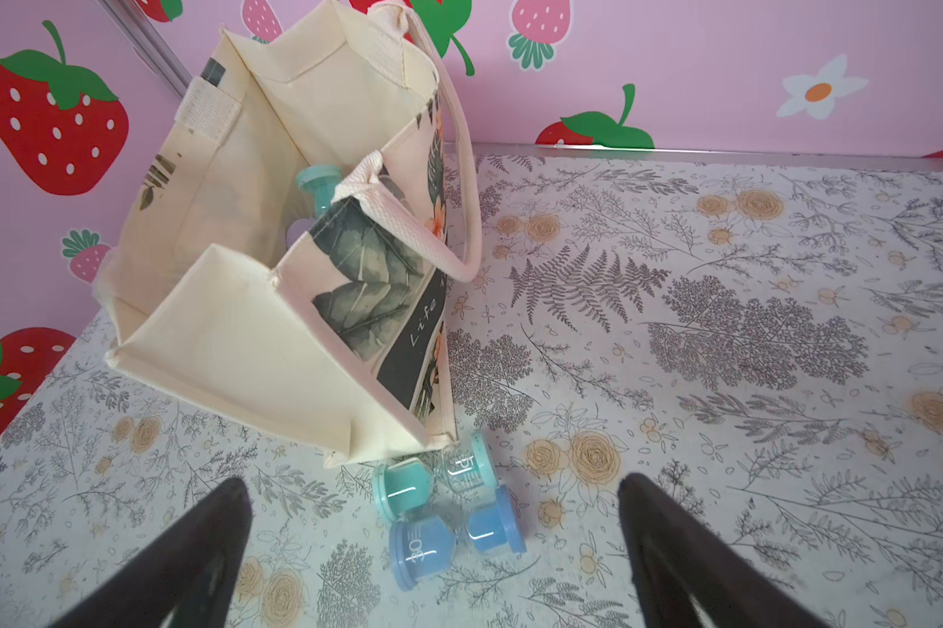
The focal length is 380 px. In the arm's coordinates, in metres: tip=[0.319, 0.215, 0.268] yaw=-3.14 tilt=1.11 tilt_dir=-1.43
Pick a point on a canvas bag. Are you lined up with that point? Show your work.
Canvas bag: pixel (254, 329)
Spot straight below the gripper: (512, 554)
Gap right in the picture ≈ -0.122 m
Gap up in the picture ≈ 0.093 m
Picture right, in the arm's axes = (cos(yaw), sin(yaw)) = (cos(-3.14), sin(-3.14)) = (-1.000, -0.002)
Picture up, in the arm's axes = (-sin(yaw), cos(yaw)) = (0.002, -1.000)
Move = gap right * picture right + gap up * picture up = -0.122 * (-1.000, -0.002) + 0.093 * (0.002, -1.000) = (0.122, -0.093) m
Target = tip + move = (0.319, 0.215) + (0.122, -0.093) = (0.441, 0.122) m
Length of the move = sqrt(0.122^2 + (-0.093)^2) = 0.153 m
Lined up (within 0.02 m)? 0.153 >= 0.02, so no
